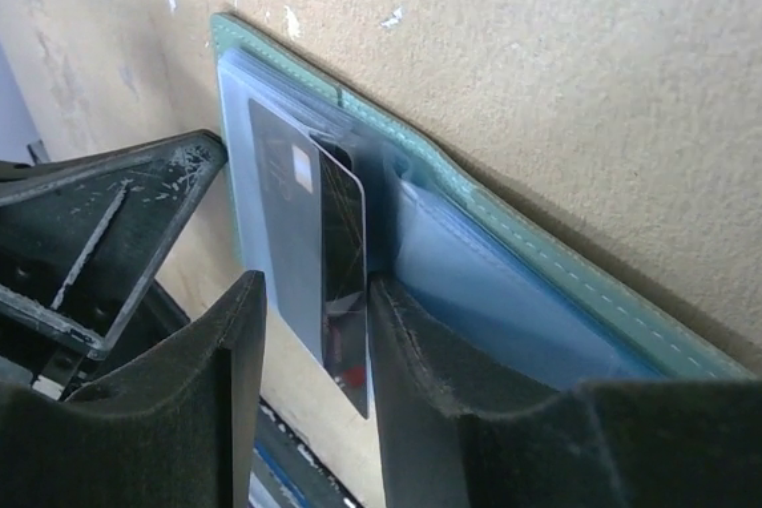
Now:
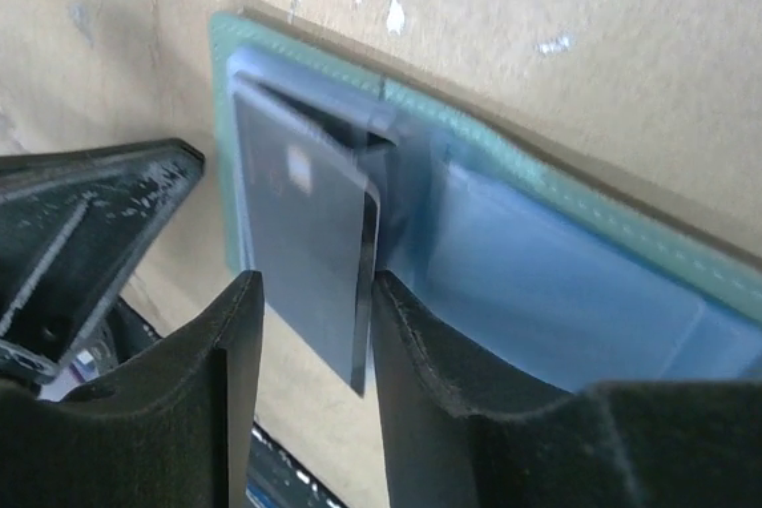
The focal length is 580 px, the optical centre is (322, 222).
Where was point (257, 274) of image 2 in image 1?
on the gripper
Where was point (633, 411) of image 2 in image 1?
on the gripper
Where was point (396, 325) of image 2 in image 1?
on the gripper
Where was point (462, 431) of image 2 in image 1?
on the gripper
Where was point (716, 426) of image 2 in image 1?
on the gripper
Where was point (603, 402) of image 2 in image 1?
on the gripper
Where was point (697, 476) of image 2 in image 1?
on the gripper
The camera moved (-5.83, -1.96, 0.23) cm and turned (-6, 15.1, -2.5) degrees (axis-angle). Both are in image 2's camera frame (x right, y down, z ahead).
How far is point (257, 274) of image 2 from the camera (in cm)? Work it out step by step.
In image 1: it moves with the camera, so can't triangulate
Estimated depth ≈ 13.9 cm
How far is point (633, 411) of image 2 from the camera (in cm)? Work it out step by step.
In image 1: it moves with the camera, so can't triangulate
Estimated depth ≈ 3.4 cm
